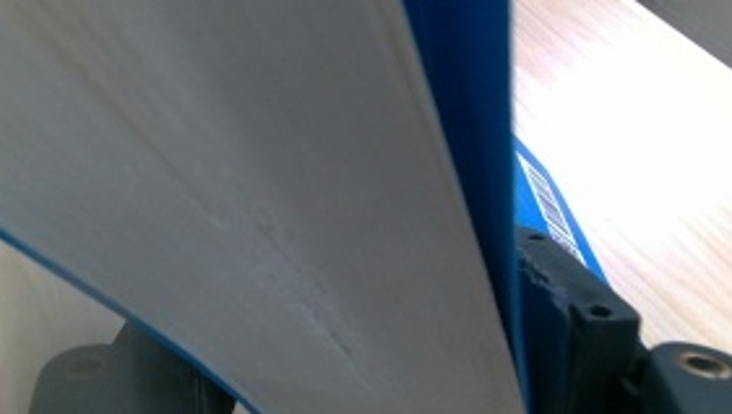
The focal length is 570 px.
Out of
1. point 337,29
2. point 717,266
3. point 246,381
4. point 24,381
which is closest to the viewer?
point 337,29

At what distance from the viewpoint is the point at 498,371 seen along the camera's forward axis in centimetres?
7.6

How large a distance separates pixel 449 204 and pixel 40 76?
0.138 feet

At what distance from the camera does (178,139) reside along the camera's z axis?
53 mm

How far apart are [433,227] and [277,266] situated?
1.8 cm

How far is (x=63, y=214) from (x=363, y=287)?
33 millimetres

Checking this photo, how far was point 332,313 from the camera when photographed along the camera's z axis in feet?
0.22

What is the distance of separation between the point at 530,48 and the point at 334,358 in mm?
401

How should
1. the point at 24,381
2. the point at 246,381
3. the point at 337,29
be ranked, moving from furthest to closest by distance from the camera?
the point at 24,381 > the point at 246,381 > the point at 337,29

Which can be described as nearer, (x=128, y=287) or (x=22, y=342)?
(x=128, y=287)

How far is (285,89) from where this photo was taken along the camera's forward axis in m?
0.05

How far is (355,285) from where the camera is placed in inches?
2.59

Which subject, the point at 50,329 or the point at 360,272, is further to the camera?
the point at 50,329

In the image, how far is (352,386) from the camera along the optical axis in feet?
0.24

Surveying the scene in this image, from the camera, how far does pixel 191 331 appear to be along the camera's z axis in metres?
0.07

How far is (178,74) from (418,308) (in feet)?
0.13

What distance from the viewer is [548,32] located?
45.5 centimetres

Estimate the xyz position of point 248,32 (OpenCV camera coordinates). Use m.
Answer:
(-0.010, -0.015, 0.050)

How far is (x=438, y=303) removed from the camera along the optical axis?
0.226 feet

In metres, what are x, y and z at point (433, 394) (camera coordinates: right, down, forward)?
(0.009, 0.025, 0.077)

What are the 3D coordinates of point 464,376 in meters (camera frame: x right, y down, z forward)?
(0.013, 0.022, 0.076)

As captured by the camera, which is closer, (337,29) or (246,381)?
(337,29)
